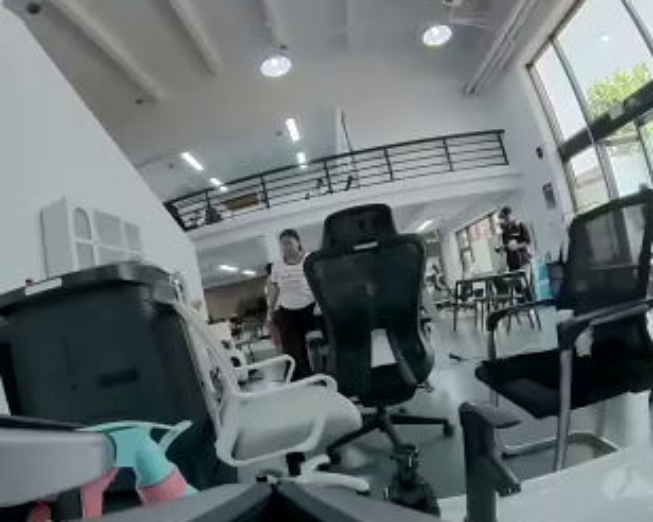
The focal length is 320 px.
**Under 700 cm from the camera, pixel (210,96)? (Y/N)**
Y

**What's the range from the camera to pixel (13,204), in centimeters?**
Depth: 150.7 cm.

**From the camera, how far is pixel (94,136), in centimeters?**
I'd estimate 273.3 cm.

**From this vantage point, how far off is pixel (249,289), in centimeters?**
Close to 606.4 cm.

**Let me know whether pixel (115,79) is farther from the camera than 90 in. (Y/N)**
Y

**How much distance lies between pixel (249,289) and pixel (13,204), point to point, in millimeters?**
Best guess: 4688 mm.

